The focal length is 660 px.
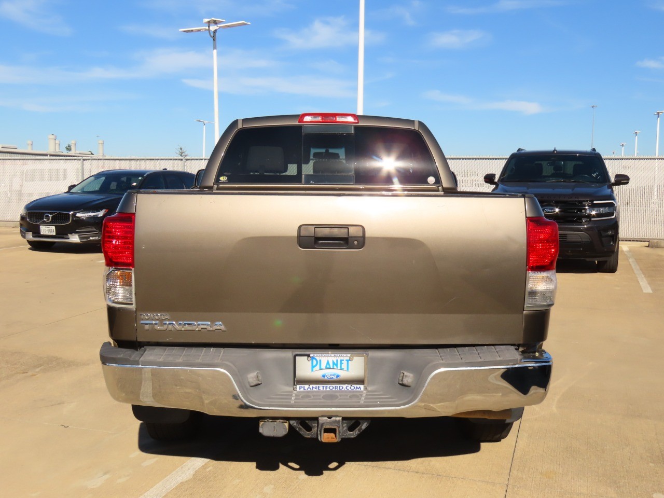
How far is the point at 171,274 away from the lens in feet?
9.93

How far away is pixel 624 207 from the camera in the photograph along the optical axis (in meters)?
16.9

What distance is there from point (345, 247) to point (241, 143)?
75.2 inches

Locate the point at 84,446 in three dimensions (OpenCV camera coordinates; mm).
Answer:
(-1476, 1179, 3951)

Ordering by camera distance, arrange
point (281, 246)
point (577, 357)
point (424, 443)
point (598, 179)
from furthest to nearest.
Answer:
point (598, 179) → point (577, 357) → point (424, 443) → point (281, 246)

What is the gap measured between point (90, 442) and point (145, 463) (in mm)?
524

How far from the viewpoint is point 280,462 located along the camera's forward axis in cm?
373

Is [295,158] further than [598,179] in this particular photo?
No

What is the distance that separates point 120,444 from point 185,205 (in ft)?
5.77

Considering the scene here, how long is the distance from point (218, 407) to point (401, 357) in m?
0.86

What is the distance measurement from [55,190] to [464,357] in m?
20.5

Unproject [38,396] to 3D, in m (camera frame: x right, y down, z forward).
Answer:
(-2.14, 1.08, 4.84)

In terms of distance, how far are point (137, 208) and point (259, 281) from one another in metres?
0.65

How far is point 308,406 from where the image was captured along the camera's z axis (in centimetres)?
295

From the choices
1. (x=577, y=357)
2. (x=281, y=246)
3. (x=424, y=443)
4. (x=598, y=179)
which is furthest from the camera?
(x=598, y=179)

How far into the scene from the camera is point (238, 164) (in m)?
4.59

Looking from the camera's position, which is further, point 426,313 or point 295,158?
point 295,158

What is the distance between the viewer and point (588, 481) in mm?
3486

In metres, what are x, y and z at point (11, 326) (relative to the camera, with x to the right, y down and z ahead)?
(-3.38, 0.82, 7.00)

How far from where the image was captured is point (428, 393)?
2.96 m

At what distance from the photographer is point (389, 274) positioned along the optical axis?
3.02 meters

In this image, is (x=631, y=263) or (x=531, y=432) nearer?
(x=531, y=432)

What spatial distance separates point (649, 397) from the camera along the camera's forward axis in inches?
190
